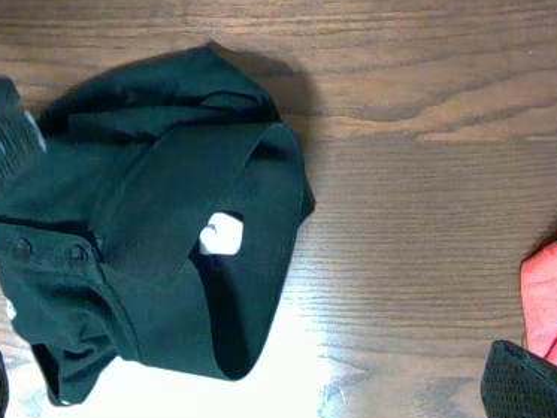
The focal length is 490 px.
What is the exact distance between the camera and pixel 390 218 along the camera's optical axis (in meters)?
0.367

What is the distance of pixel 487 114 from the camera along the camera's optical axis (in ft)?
1.165

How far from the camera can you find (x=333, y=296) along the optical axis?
37.6 centimetres

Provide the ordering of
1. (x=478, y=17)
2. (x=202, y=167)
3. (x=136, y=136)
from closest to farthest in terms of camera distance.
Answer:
(x=202, y=167), (x=136, y=136), (x=478, y=17)

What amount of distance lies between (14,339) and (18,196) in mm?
152

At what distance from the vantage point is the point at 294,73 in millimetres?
353

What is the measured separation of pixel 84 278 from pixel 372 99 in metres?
0.234

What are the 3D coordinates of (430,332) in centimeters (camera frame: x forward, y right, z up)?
(37.9, 11.5, -9.4)

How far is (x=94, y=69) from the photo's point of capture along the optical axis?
0.353m

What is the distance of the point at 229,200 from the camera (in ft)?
1.041

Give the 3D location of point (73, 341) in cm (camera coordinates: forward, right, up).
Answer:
(32.2, -14.1, -9.1)

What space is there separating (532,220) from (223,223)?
8.85 inches

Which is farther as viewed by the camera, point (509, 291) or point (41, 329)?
point (509, 291)

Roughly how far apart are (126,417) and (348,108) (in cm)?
30.5

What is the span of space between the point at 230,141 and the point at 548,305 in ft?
0.857

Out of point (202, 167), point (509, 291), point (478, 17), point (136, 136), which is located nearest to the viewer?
point (202, 167)

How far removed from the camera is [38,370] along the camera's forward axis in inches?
15.32

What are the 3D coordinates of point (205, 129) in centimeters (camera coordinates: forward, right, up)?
(30.9, -4.8, 5.1)

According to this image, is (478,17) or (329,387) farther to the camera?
(329,387)

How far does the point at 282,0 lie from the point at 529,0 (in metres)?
0.169

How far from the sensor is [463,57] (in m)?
0.350

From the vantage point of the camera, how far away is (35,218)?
30.0 cm

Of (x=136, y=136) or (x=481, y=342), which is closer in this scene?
(x=136, y=136)
